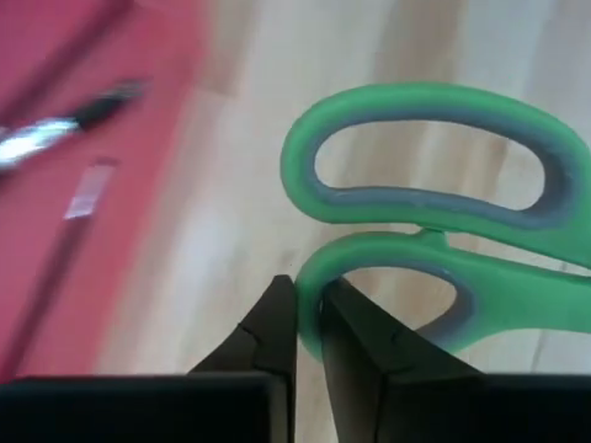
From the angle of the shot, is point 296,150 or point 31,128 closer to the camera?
point 296,150

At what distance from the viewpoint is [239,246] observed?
0.207 m

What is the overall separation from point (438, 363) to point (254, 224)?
154mm

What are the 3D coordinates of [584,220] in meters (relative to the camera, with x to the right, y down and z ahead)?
(0.068, 0.000, 0.097)

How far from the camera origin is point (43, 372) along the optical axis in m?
0.195

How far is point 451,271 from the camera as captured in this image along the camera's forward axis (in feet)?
0.321

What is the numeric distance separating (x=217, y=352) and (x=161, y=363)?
0.155 meters

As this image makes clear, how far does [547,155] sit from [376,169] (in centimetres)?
12.3

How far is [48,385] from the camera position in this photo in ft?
0.109

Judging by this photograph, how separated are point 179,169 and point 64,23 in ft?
0.351

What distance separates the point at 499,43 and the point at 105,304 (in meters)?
0.251

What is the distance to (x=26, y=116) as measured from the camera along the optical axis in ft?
0.687

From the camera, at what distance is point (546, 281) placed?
100 millimetres

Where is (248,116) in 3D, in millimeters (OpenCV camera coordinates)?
(-26, -57, 214)

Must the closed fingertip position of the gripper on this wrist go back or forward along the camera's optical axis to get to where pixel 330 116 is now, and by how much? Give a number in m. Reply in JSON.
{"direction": "back", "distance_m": 0.024}

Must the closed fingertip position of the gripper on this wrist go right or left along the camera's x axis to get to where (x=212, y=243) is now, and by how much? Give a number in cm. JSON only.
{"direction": "left", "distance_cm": 4.8}

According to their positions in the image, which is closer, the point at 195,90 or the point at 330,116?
the point at 330,116

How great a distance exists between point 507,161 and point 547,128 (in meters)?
0.140

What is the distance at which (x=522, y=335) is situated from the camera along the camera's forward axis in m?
0.205

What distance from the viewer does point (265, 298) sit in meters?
0.090

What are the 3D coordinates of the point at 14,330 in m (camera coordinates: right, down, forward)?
(-0.146, 0.057, 0.197)

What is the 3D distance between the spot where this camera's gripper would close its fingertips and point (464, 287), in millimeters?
39

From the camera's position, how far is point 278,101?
21.5cm

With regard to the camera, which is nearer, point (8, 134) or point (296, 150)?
point (296, 150)

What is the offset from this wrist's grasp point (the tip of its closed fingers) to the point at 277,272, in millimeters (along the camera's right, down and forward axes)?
(-14, 6, 96)
